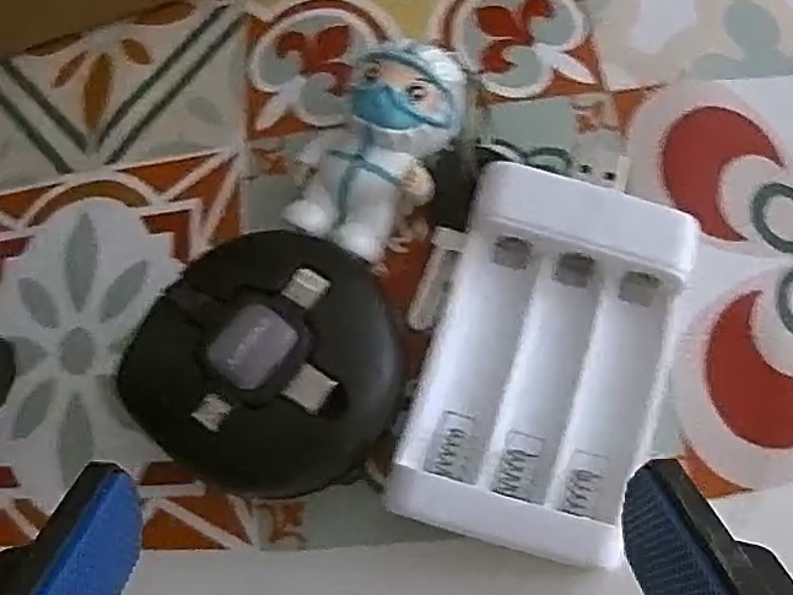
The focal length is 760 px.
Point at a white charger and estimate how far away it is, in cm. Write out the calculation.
Position in the image: (541, 361)
Opposite edges: (432, 333), (664, 397)
Apparent span = sqrt((664 - 432)^2 + (397 - 333)^2) = 241 px
Physical span: about 4.9 cm
Distance from the camera = focal length * physical span / apparent span = 760 * 4.9 / 241 = 15.5 cm
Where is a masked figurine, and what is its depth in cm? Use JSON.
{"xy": [382, 152], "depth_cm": 16.2}
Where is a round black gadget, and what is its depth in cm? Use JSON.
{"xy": [265, 379], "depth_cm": 13.9}
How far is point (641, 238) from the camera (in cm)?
14.6
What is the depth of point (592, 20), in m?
0.188
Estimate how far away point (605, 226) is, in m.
0.148
